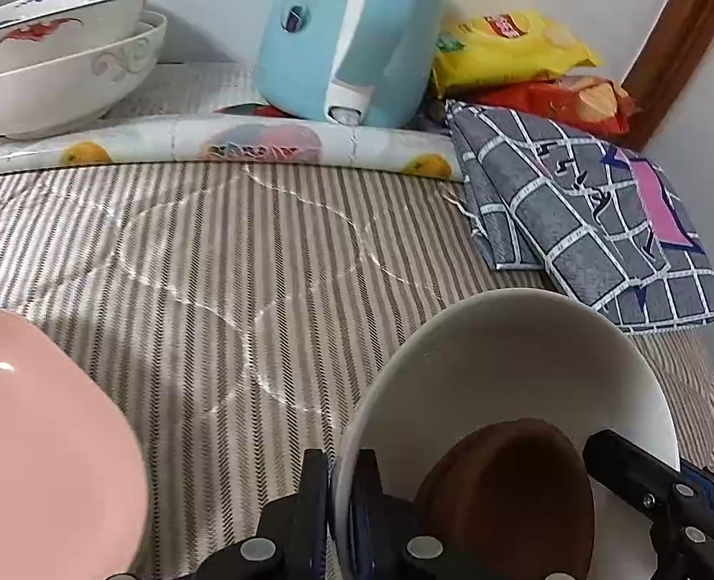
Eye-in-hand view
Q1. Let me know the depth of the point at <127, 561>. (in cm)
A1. Approx. 11.0 cm.

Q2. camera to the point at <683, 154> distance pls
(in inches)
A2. Approx. 18.2 in.

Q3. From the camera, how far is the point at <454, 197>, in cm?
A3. Approx. 33.6 cm.

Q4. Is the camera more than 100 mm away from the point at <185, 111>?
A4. Yes.

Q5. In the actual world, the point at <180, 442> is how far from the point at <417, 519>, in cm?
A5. Approx. 12.9 cm.

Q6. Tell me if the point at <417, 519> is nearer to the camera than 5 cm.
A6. No.

